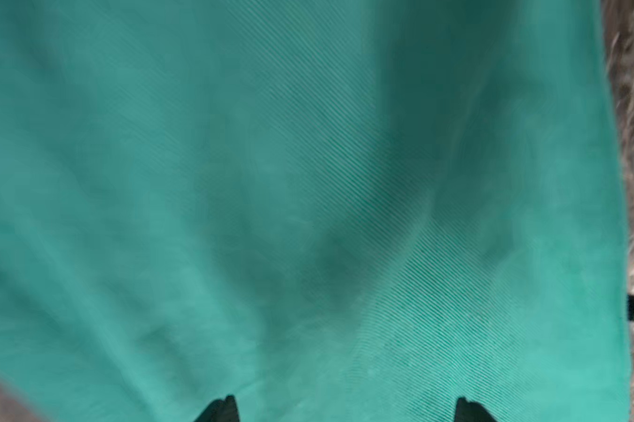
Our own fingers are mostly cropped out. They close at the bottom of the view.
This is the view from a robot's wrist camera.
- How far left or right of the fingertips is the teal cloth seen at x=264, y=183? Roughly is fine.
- 3 cm left.
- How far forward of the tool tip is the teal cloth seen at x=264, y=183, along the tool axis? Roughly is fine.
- 5 cm.
